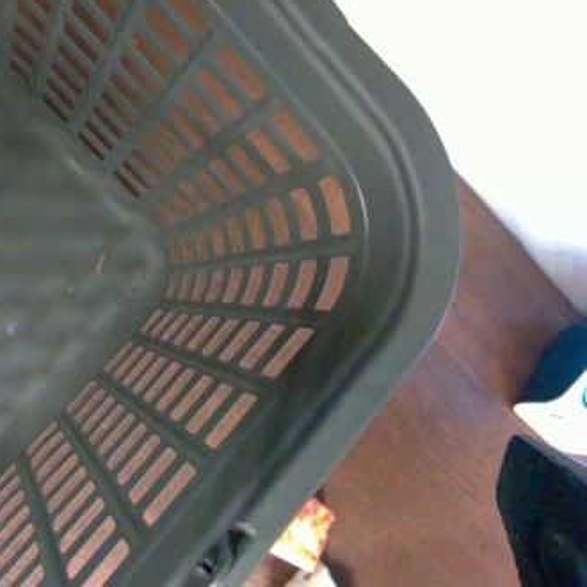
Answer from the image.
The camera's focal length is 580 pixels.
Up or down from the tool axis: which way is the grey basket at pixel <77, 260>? down
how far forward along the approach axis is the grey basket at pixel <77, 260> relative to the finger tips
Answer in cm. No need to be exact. 31
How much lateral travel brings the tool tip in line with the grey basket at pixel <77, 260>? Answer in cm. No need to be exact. left: 10
